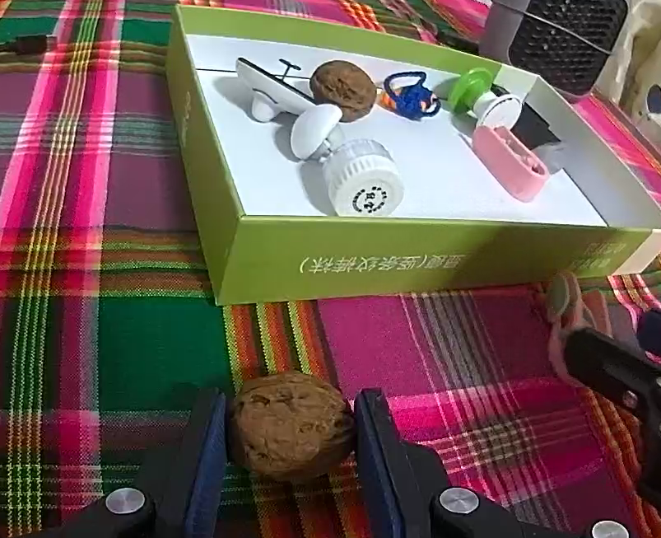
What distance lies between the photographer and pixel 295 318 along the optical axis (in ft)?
0.506

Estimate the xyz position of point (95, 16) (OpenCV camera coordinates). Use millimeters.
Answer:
(-134, -148, 245)

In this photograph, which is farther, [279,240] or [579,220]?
[579,220]

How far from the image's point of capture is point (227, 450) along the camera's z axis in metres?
0.114

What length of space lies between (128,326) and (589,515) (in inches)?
6.28

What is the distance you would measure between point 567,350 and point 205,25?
208 millimetres

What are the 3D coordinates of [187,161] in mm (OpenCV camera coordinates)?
(-51, -39, 174)

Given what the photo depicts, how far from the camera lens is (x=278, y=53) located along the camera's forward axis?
23.8 centimetres

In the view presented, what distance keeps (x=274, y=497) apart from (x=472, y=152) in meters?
0.212

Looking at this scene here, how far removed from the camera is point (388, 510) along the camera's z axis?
7.8 centimetres

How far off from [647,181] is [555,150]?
170 millimetres

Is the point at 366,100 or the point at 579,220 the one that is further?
the point at 579,220

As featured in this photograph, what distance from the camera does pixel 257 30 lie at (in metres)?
0.225

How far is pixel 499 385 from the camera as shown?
6.48 inches

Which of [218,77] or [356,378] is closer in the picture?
[356,378]

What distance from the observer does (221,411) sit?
0.108m

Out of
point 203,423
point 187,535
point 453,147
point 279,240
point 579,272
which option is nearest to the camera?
point 187,535

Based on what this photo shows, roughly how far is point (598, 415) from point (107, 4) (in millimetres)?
337

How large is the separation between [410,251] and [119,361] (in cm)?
9.0

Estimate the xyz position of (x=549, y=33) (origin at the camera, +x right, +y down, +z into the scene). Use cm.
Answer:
(17.3, -18.1, 33.8)

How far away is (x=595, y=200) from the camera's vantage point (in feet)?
0.910

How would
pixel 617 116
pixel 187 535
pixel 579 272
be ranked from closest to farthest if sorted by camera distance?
pixel 187 535 → pixel 579 272 → pixel 617 116

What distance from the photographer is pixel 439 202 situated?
0.727 ft
